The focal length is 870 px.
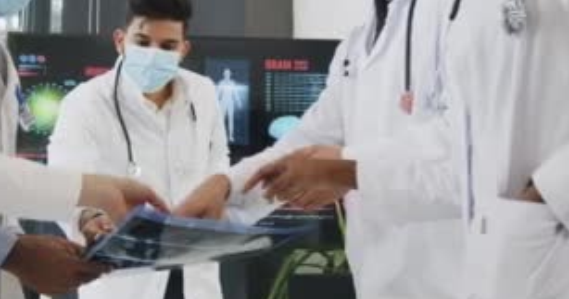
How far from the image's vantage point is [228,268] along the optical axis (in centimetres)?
345

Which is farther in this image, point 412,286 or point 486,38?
point 412,286

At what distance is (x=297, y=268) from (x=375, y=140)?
0.33m

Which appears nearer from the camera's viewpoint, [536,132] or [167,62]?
[536,132]

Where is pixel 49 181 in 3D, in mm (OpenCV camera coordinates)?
(-458, 61, 1699)

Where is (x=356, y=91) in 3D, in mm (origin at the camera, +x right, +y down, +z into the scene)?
(156, -125, 1894)

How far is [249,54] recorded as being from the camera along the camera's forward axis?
3615mm

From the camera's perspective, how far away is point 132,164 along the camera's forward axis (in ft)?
9.45

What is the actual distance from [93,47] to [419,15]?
7.17 feet

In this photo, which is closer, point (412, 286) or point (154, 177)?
point (412, 286)

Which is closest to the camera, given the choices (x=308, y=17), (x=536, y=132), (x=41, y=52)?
(x=536, y=132)

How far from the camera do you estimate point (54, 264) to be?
171 cm

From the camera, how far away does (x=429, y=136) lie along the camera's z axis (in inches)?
63.5

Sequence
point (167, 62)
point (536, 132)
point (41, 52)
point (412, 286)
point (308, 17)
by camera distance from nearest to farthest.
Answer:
point (536, 132) < point (412, 286) < point (167, 62) < point (41, 52) < point (308, 17)

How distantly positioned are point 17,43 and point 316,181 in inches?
89.5

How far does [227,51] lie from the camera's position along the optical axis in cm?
361

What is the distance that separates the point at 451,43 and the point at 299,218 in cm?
223

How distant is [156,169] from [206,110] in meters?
0.29

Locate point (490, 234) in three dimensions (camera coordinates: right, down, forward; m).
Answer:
(0.26, 0.11, 1.10)

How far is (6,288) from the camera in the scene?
5.63 feet

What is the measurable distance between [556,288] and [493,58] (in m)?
0.32

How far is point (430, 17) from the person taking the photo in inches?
65.8

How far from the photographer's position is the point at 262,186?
177cm
